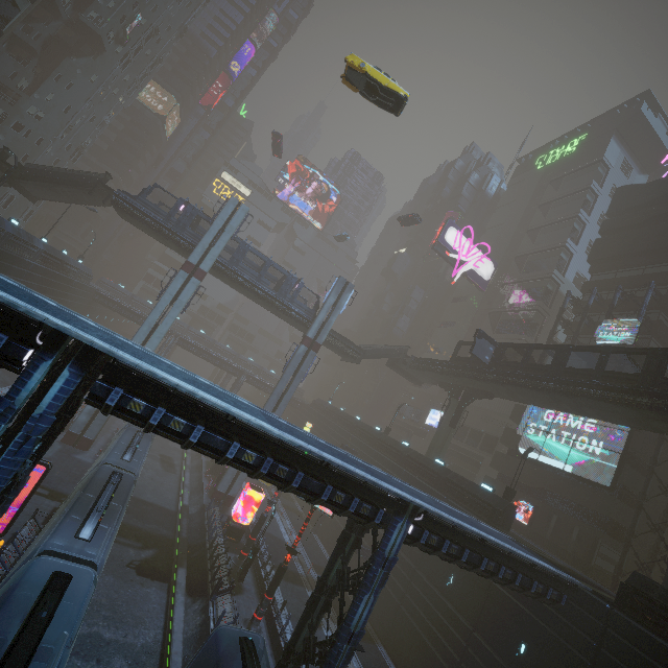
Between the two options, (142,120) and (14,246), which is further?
(142,120)

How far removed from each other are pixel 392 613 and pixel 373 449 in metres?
15.5

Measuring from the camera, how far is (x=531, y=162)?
2884 inches

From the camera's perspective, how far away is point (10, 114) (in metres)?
44.5

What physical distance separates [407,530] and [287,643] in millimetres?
7691

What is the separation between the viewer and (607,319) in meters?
34.4

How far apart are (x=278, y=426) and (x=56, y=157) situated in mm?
63348

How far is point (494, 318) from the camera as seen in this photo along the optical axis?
5756 centimetres

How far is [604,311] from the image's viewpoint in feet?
125

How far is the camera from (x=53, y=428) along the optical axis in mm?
11508

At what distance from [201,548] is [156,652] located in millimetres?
8915

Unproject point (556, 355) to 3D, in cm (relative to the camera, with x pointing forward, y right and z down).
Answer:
(2731, 1822, 175)

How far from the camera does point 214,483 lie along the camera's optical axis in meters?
37.8

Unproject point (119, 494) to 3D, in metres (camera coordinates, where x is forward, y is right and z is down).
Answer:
(18.33, -11.77, 8.79)

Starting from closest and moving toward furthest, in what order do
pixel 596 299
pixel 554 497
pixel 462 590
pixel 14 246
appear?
pixel 462 590 < pixel 14 246 < pixel 554 497 < pixel 596 299

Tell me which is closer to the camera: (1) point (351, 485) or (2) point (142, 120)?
(1) point (351, 485)

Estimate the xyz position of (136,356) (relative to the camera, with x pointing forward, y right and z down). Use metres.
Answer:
(11.04, -6.54, 0.74)

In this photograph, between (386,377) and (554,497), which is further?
(386,377)

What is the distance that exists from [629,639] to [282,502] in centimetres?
3558

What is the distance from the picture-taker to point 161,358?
13.8 metres

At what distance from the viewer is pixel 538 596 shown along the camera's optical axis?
696 inches

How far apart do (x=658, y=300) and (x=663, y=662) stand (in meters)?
31.5

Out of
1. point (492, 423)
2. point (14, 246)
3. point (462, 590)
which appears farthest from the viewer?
point (492, 423)
